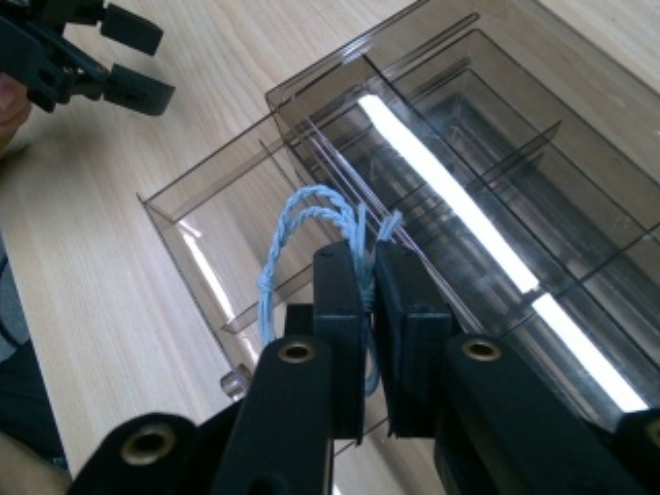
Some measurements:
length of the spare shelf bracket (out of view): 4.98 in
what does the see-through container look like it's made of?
clear, smoky-tinted plastic
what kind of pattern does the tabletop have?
it has a light wood grain pattern with fine streaks.
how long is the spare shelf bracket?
the spare shelf bracket is 4.98 in long.
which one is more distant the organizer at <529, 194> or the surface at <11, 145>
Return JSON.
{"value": "surface at <11, 145>"}
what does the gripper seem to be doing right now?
it seems to be holding a blue braided cord over a clear compartment organizer, maybe to put it in or take it out.
